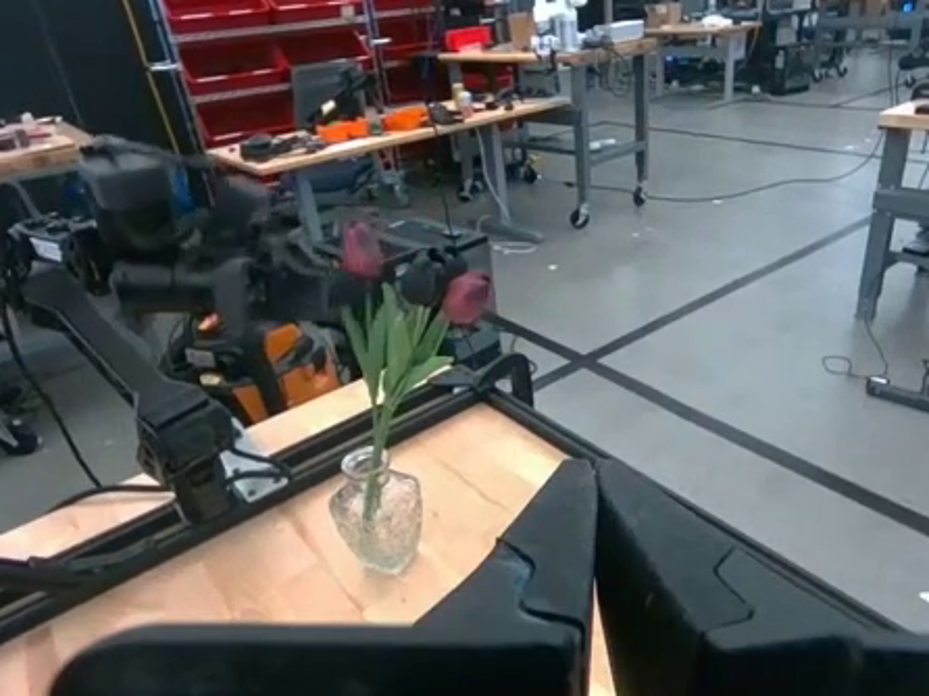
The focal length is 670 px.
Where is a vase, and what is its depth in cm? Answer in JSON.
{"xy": [378, 496], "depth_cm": 64.4}
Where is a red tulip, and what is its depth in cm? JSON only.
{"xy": [471, 286], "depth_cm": 52.7}
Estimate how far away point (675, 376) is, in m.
2.59
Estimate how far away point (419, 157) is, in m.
5.07
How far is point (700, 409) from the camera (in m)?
2.38
